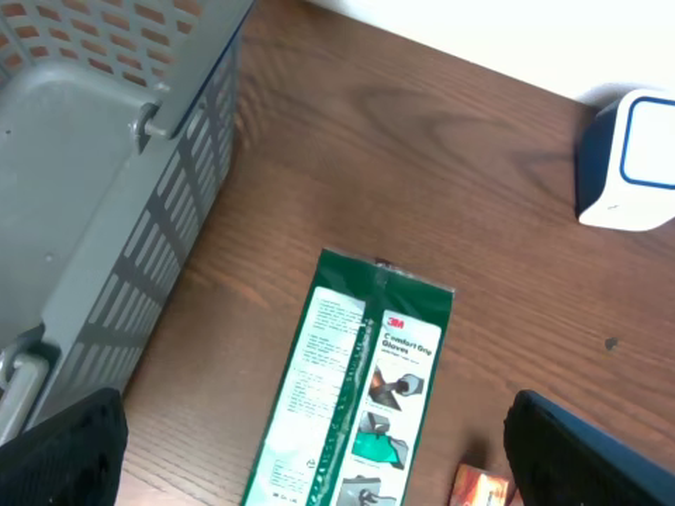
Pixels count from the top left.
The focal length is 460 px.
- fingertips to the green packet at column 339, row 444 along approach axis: 21.7 centimetres.
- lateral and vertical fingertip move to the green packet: Right 2.4 centimetres and down 25.8 centimetres.
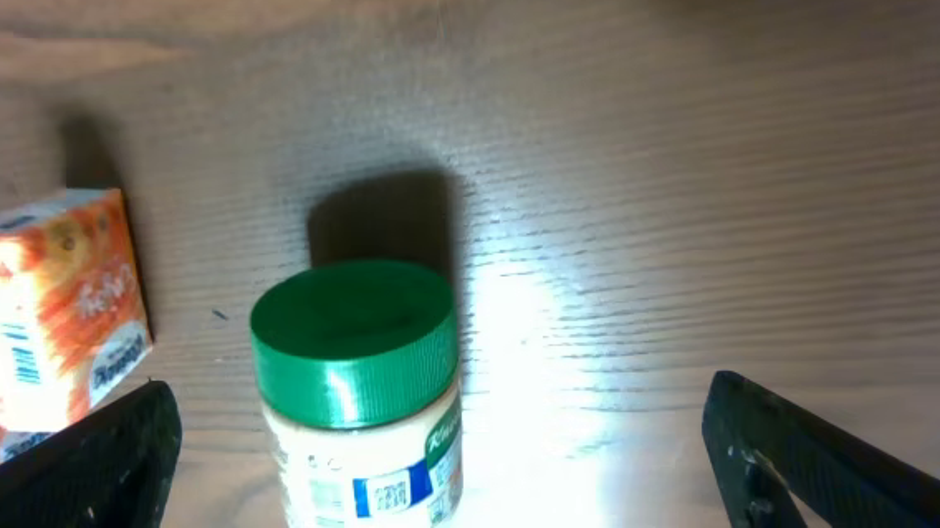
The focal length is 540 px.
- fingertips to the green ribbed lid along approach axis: 5.8 centimetres.
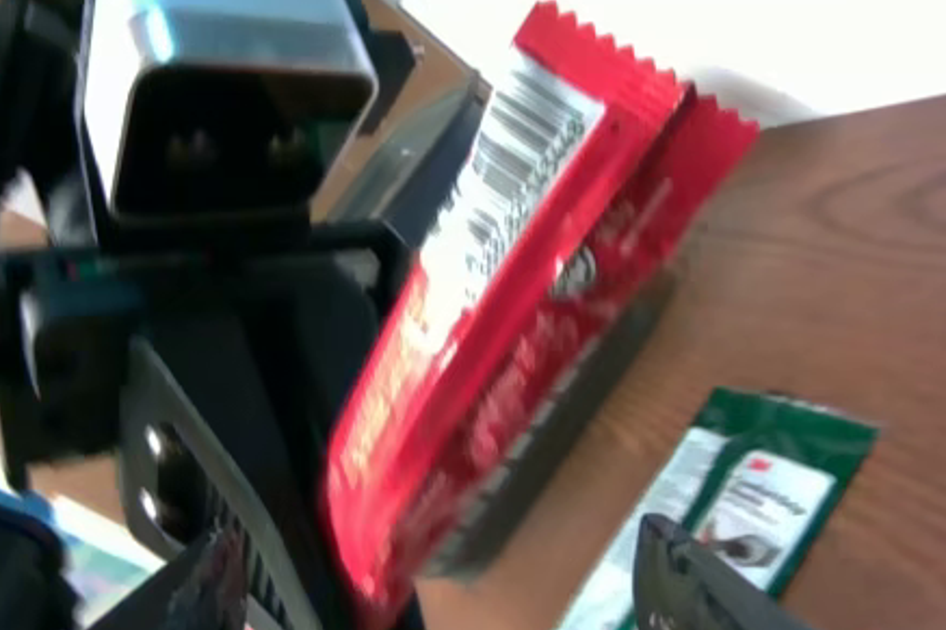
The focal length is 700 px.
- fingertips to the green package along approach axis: 29.2 centimetres.
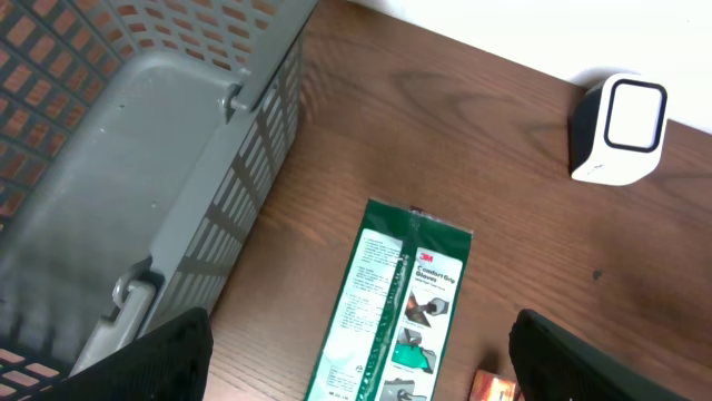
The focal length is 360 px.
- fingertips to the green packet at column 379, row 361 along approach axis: 21.1 centimetres.
